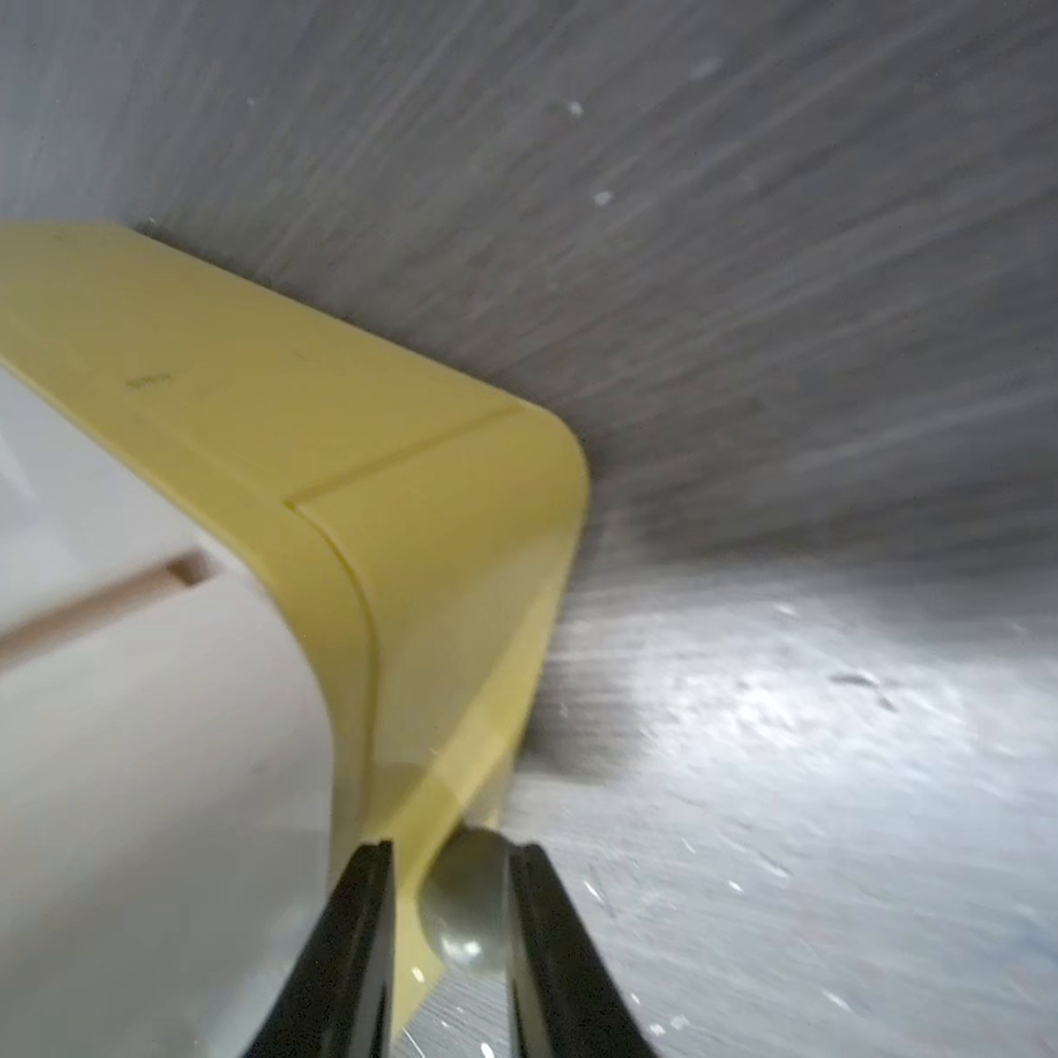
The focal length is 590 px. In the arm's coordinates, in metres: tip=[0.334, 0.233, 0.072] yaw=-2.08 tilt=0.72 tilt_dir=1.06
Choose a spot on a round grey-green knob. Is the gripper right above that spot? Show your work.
Round grey-green knob: at (466, 906)
Going straight down, the gripper lands at: (634, 683)
Error right in the image ≈ -0.011 m
Error up in the image ≈ -0.034 m
Image right, in the arm's axes = (cos(yaw), sin(yaw)) = (cos(-2.08), sin(-2.08)) = (-0.487, -0.873)
Image up, in the arm's axes = (-sin(yaw), cos(yaw)) = (0.873, -0.487)
Move = error right × image right + error up × image up = -0.011 × (-0.487, -0.873) + (-0.034) × (0.873, -0.487) = (-0.024, 0.026) m
Goal = tip + move = (0.334, 0.233) + (-0.024, 0.026) = (0.310, 0.259) m
Distance to move = √((-0.024)² + 0.026²) = 0.035 m
Lined up (within 0.02 m)? 0.035 ≥ 0.02, so no
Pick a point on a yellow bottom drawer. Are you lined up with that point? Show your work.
Yellow bottom drawer: at (441, 568)
Going straight down, the gripper lands at: (634, 683)
Error right in the image ≈ -0.014 m
Error up in the image ≈ 0.043 m
Image right, in the arm's axes = (cos(yaw), sin(yaw)) = (cos(-2.08), sin(-2.08)) = (-0.487, -0.873)
Image up, in the arm's axes = (-sin(yaw), cos(yaw)) = (0.873, -0.487)
Move = error right × image right + error up × image up = -0.014 × (-0.487, -0.873) + 0.043 × (0.873, -0.487) = (0.044, -0.009) m
Goal = tip + move = (0.334, 0.233) + (0.044, -0.009) = (0.378, 0.224) m
Distance to move = √(0.044² + (-0.009)²) = 0.045 m
Lined up (within 0.02 m)? 0.045 ≥ 0.02, so no
